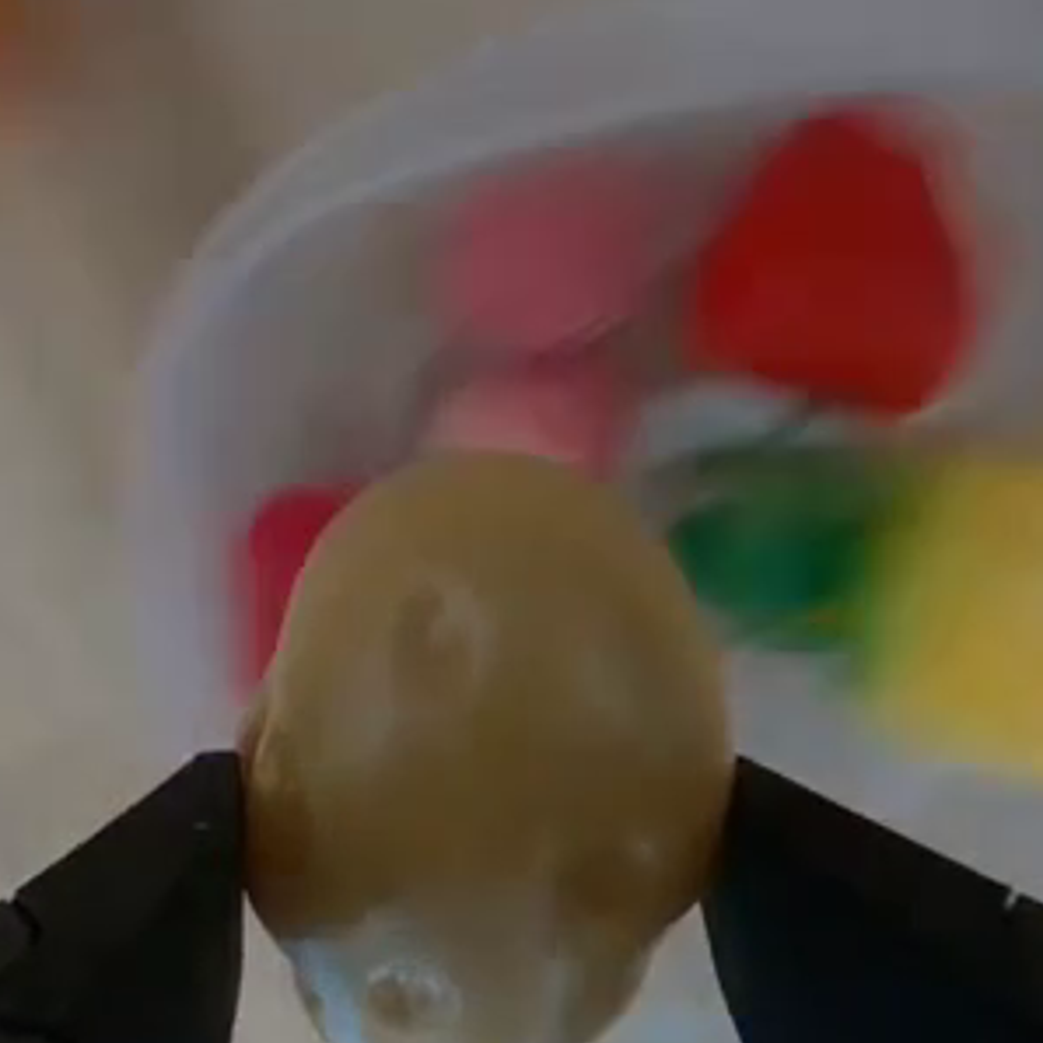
depth of the red toy strawberry @ x=838, y=281: 0.159 meters.
the red toy strawberry @ x=838, y=281_width: 0.036 meters.
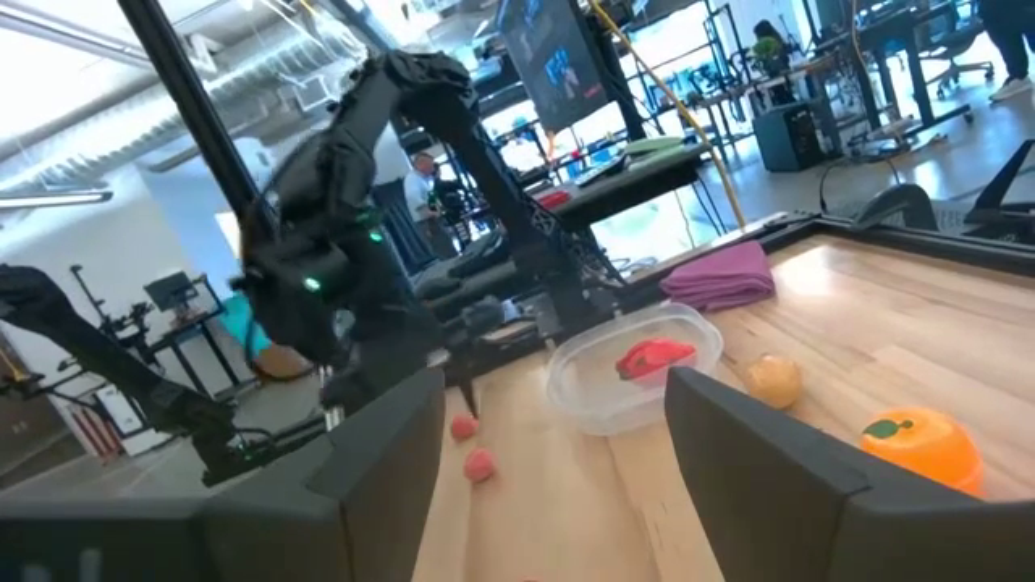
depth of the purple cloth: 0.650 meters.
the purple cloth_width: 0.122 meters.
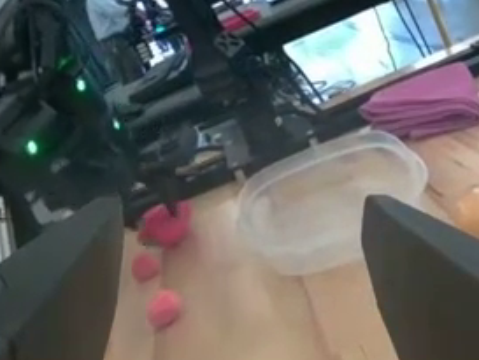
depth of the purple cloth: 0.649 meters.
